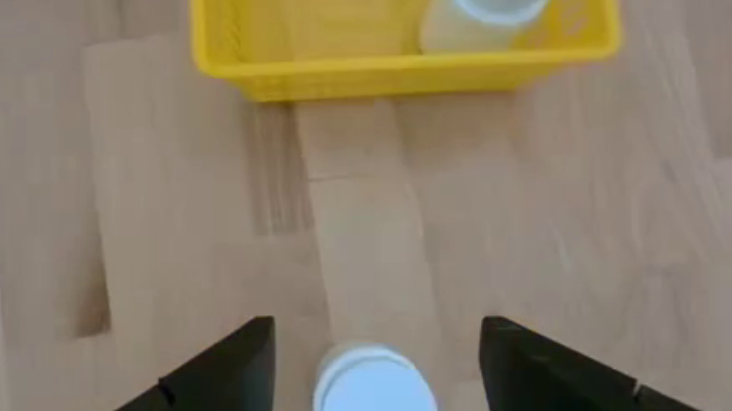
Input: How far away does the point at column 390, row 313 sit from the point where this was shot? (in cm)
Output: about 23.3 cm
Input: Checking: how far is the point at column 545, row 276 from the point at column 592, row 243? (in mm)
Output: about 26 mm
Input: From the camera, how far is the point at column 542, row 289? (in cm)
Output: about 24.2 cm
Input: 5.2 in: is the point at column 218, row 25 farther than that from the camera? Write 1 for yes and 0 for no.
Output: 1
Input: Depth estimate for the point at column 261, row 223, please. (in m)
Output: about 0.236 m
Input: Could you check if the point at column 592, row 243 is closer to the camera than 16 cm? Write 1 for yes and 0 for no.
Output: 0
